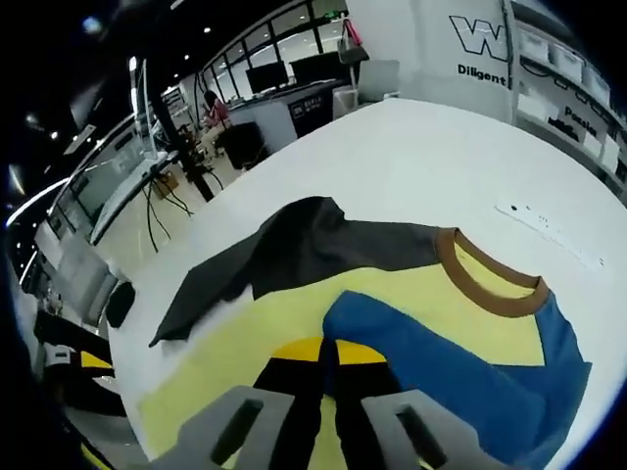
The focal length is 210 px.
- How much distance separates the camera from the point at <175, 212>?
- 2.209m
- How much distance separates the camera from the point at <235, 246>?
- 0.225m
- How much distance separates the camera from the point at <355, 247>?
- 0.210m
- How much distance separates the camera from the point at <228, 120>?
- 2.129m
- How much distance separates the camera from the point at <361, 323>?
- 0.137m
